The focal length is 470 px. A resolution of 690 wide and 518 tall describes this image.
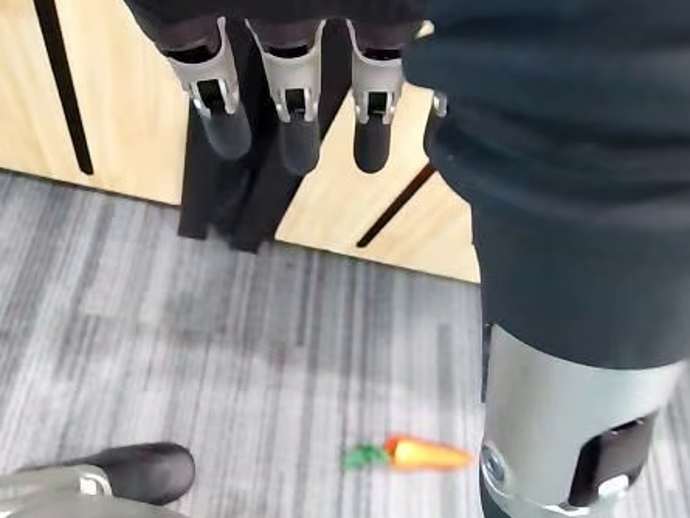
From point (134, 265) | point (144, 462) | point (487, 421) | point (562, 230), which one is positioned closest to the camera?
point (562, 230)

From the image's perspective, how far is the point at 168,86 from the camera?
0.453 meters

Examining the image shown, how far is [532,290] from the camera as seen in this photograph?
0.250 ft

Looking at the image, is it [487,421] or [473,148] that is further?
[487,421]

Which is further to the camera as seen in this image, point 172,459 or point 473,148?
point 172,459

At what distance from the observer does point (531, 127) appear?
6.3cm

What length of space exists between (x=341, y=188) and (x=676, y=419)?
84.2 cm

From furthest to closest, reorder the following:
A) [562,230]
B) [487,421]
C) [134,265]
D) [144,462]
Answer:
1. [134,265]
2. [144,462]
3. [487,421]
4. [562,230]

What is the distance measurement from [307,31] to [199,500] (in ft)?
2.079

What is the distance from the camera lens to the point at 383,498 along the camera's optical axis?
683mm

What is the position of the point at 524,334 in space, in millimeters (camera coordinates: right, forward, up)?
(32, 82, -13)

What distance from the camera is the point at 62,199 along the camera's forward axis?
698 mm

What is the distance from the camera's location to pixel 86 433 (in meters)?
0.597

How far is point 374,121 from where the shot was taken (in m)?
0.166

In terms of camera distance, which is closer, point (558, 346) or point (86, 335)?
point (558, 346)

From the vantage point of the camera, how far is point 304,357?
2.370 feet

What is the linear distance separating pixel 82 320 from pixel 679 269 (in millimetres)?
715

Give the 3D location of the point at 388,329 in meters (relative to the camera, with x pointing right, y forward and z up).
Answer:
(0.073, 0.782, -0.119)

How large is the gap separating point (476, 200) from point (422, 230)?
572 mm

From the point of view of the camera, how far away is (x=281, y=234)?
67.5 cm

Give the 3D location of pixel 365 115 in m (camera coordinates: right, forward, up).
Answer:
(0.007, 0.164, 0.049)

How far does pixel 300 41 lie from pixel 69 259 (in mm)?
652

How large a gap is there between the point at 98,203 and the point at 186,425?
354 millimetres
